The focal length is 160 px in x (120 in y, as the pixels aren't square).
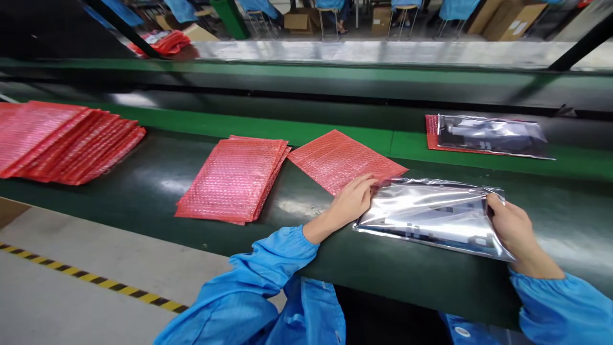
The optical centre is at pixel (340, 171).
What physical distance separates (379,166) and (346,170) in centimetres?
8.6

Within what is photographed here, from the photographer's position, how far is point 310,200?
1.308 feet

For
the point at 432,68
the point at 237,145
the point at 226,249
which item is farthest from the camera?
the point at 432,68

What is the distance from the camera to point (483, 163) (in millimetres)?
413

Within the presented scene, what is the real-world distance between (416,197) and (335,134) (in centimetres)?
32.5

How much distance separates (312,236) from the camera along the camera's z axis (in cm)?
30.3

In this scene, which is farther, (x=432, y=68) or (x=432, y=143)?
(x=432, y=68)

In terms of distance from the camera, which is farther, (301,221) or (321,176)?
(321,176)

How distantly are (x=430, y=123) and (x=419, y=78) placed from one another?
1.356 feet

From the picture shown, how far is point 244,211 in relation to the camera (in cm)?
34.9

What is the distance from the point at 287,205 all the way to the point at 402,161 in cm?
33.9

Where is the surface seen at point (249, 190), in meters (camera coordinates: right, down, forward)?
(-0.215, 0.060, 0.377)

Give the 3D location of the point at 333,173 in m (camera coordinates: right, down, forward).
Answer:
(-0.016, 0.007, 0.422)

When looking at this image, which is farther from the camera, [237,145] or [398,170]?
[237,145]

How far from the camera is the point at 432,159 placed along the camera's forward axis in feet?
1.42

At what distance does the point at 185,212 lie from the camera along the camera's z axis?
36.4 cm

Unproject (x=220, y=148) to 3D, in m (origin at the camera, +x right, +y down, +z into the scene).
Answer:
(-0.334, -0.082, 0.443)

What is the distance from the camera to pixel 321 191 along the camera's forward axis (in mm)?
412

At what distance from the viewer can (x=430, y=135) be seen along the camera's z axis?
0.48 metres

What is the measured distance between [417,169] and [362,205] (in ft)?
0.69

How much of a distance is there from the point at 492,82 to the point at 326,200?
90.3cm

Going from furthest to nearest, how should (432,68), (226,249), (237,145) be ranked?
(432,68), (237,145), (226,249)

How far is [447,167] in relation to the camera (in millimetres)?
417
